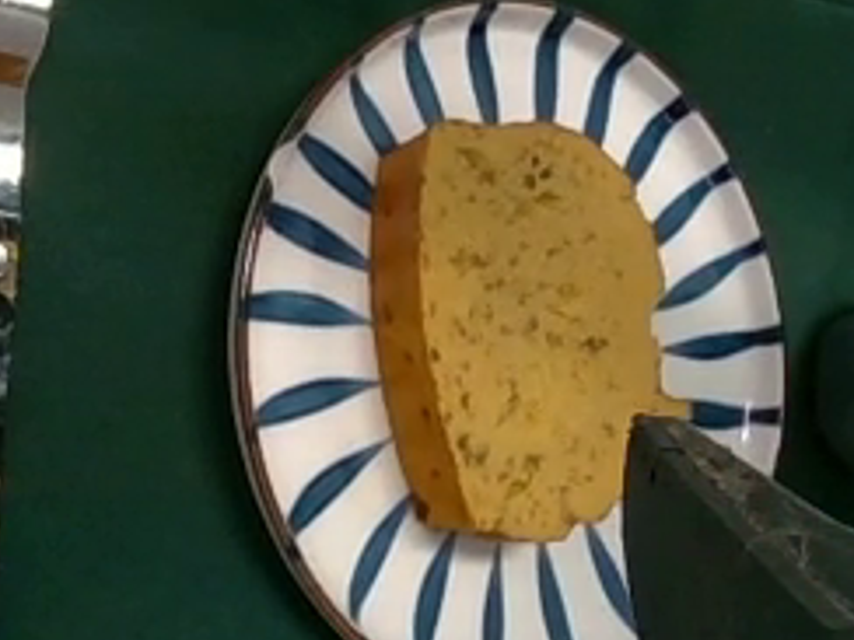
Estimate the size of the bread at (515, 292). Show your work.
Real size ≈ 11.0 cm
Edges: (492, 127), (551, 539)
Size in the image = sqrt((551 - 492)^2 + (539 - 127)^2) = 416 px
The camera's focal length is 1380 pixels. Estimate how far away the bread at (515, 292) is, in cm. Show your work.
Depth = focal length * real size / size in the image = 1380 * 11.0 / 416 = 36.5 cm
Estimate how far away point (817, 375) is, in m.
0.47
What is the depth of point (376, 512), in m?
0.36
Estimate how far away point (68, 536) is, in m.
0.32
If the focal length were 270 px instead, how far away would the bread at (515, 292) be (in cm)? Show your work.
Depth = focal length * real size / size in the image = 270 * 11.0 / 416 = 7.1 cm
